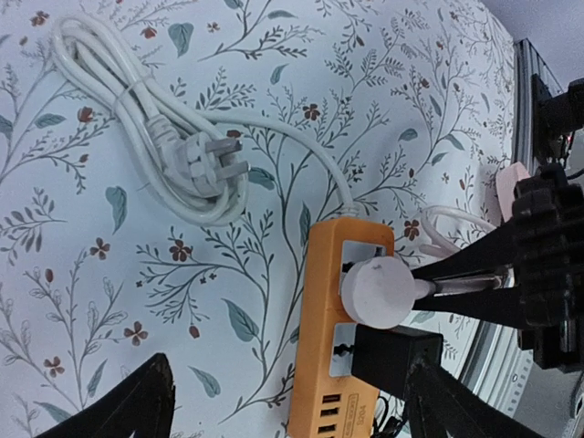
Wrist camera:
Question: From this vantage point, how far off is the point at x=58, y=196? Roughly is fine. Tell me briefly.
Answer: Roughly 15 centimetres.

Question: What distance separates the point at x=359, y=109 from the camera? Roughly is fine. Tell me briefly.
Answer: That's 24 centimetres.

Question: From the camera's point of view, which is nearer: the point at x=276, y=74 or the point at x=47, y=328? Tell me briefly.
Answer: The point at x=47, y=328 sits closer.

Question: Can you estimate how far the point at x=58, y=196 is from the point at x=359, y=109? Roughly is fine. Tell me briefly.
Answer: About 23 centimetres apart.

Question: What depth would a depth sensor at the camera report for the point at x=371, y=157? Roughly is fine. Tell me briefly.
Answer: 24 centimetres.

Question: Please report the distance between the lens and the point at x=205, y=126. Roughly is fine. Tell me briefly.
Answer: 16 centimetres or so.

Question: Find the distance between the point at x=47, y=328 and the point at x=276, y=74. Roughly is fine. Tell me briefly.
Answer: Estimated: 24 centimetres.

